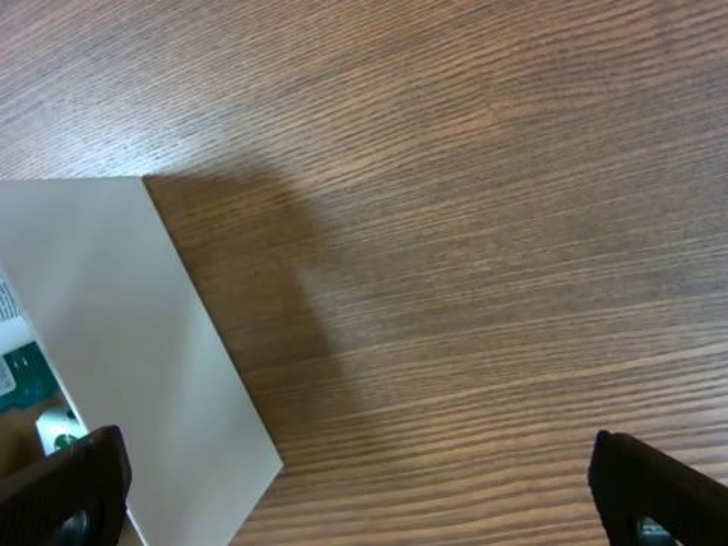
What's the depth to point column 167, row 46? Roughly is fine. Reply in plain English.
I'd say 255 mm.
What's the depth to point column 311, row 282? Roughly is fine. Reply in plain English.
I'd say 262 mm.
What's the depth to point column 214, row 260? Roughly is fine. Reply in plain English.
I'd say 274 mm.
What's the depth to point column 34, row 473? Roughly is fine. Reply in plain English.
I'd say 72 mm.
What's the depth to point column 605, row 408? Roughly is fine. Reply in plain English.
I'd say 237 mm.
What's the depth to point column 287, row 376? Roughly is fine. Reply in plain English.
I'd say 278 mm.
